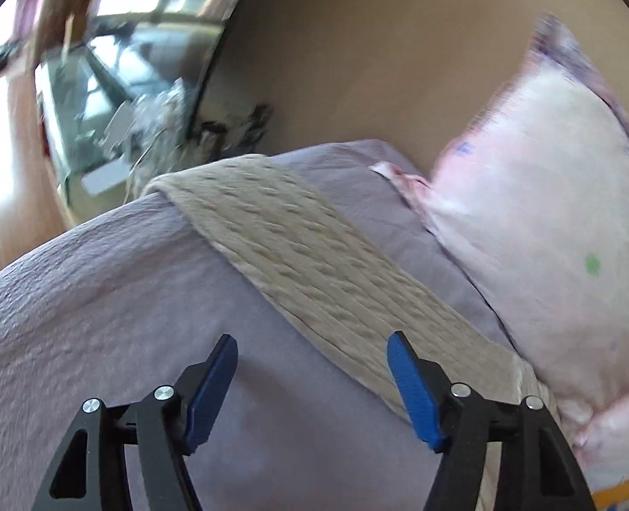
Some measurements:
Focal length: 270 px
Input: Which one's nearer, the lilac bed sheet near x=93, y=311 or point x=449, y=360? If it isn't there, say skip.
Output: The lilac bed sheet near x=93, y=311 is closer to the camera.
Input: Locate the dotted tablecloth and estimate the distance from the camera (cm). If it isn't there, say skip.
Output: skip
